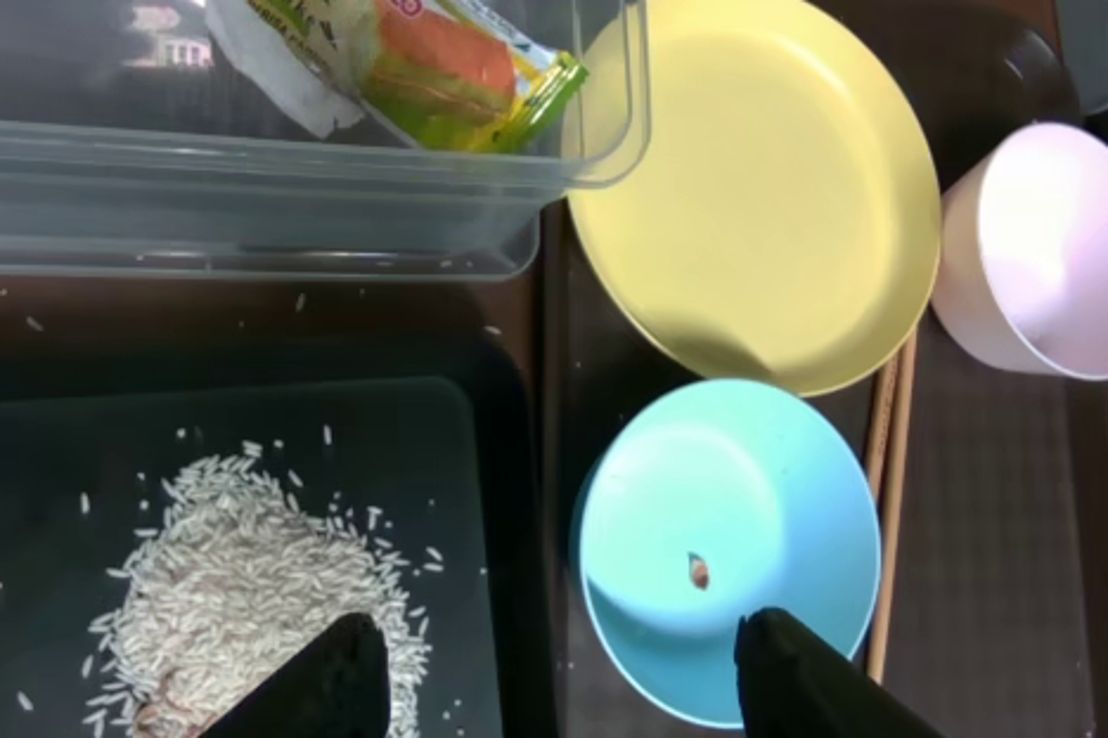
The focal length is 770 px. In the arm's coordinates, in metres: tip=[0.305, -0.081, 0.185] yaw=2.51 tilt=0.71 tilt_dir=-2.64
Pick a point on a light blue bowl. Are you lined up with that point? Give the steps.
Light blue bowl: at (725, 483)
Spot straight below the gripper: (367, 560)
Error right in the picture ≈ 0.141 m
Error up in the picture ≈ 0.030 m
Picture right, in the arm's axes = (cos(yaw), sin(yaw)) = (cos(2.51), sin(2.51)) = (-0.807, 0.590)
Picture up, in the arm's axes = (-sin(yaw), cos(yaw)) = (-0.590, -0.807)
Move = error right × picture right + error up × picture up = 0.141 × (-0.807, 0.590) + 0.030 × (-0.590, -0.807) = (-0.131, 0.059) m
New position = tip + move = (0.305, -0.081) + (-0.131, 0.059) = (0.174, -0.022) m
Length of the move = √((-0.131)² + 0.059²) = 0.144 m
Lined up (within 0.02 m)? 0.144 ≥ 0.02, so no
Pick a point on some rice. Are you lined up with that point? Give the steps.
Rice: at (252, 571)
Spot straight below the gripper: (367, 560)
Error right in the picture ≈ -0.038 m
Error up in the picture ≈ -0.003 m
Picture right, in the arm's axes = (cos(yaw), sin(yaw)) = (cos(2.51), sin(2.51)) = (-0.807, 0.590)
Picture up, in the arm's axes = (-sin(yaw), cos(yaw)) = (-0.590, -0.807)
Move = error right × picture right + error up × picture up = -0.038 × (-0.807, 0.590) + (-0.003) × (-0.590, -0.807) = (0.032, -0.020) m
New position = tip + move = (0.305, -0.081) + (0.032, -0.020) = (0.337, -0.101) m
Length of the move = √(0.032² + (-0.020)²) = 0.038 m
Lined up (within 0.02 m)? 0.038 ≥ 0.02, so no
